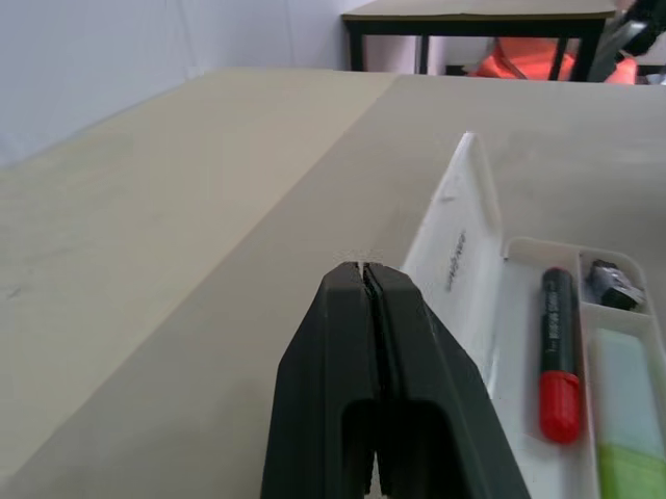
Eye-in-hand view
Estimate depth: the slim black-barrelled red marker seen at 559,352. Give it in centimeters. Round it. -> 22
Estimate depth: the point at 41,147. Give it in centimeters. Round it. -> 55
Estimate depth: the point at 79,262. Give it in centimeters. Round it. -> 34
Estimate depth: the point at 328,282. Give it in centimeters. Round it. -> 8
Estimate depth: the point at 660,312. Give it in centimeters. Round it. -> 25
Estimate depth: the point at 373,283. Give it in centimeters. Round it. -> 8
